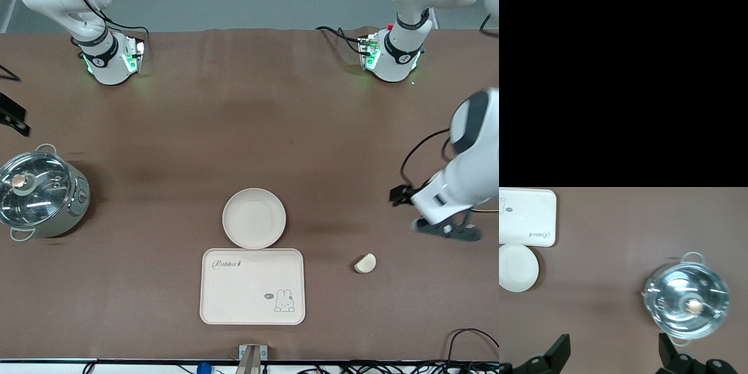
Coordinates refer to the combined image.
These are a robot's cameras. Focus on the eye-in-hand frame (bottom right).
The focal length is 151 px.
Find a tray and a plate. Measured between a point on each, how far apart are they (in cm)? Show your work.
Tray: at (526, 216), depth ≈ 60.8 cm
Plate: at (518, 267), depth ≈ 63.2 cm
Difference in the image plane ≈ 21.3 cm
Depth difference = 63.2 − 60.8 = 2.4 cm
Total distance = √(difference in the image plane² + depth difference²) = √(21.3² + 2.4²) = 21.4 cm
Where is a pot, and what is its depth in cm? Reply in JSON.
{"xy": [686, 301], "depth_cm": 42.4}
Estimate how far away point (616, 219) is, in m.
0.589
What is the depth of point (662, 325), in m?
0.487
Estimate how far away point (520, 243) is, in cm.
62.1
